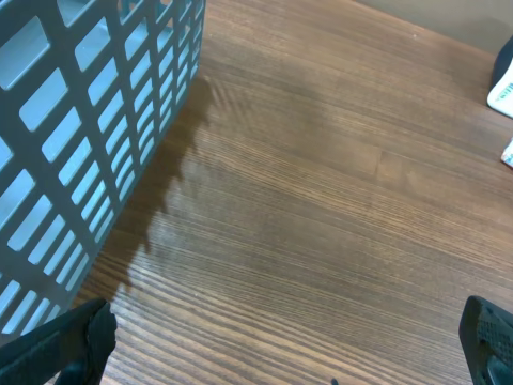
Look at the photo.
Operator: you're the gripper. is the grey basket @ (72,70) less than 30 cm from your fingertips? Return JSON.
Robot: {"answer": true}
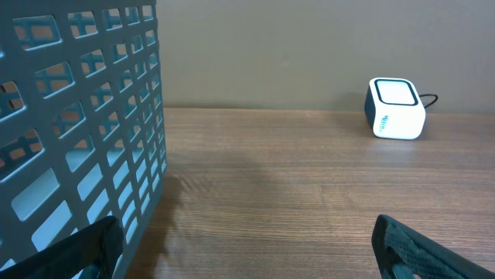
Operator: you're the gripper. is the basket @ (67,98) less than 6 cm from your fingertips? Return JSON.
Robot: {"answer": false}
